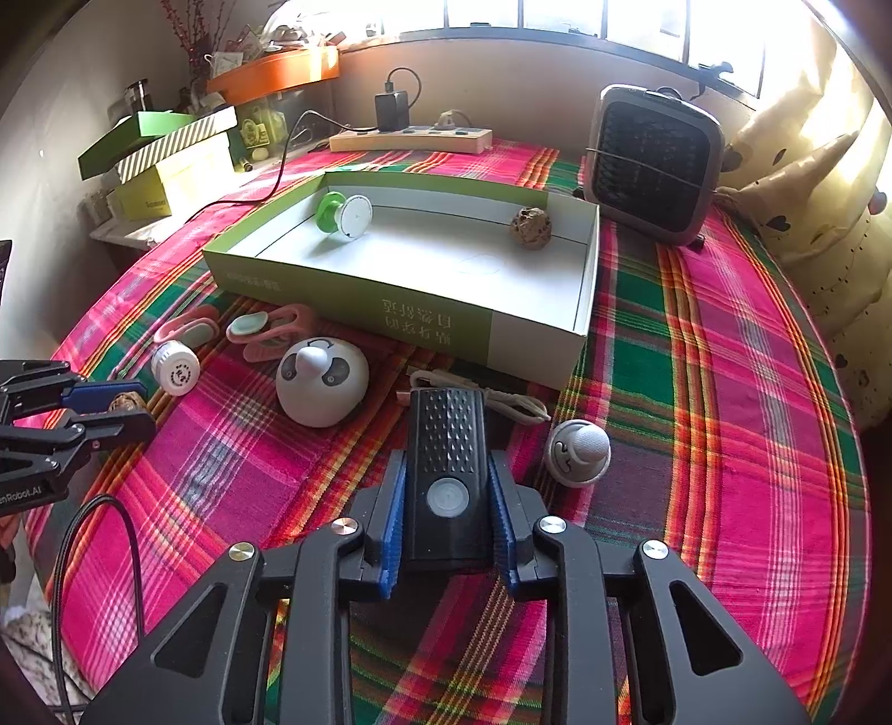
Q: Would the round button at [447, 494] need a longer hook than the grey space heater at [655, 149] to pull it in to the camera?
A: No
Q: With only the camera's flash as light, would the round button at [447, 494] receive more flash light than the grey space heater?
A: Yes
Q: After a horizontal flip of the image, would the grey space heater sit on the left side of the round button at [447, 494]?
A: Yes
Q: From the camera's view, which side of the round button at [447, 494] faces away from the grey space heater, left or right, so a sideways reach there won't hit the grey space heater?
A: Left
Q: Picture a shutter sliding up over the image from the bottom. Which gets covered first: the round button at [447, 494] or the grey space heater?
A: The round button
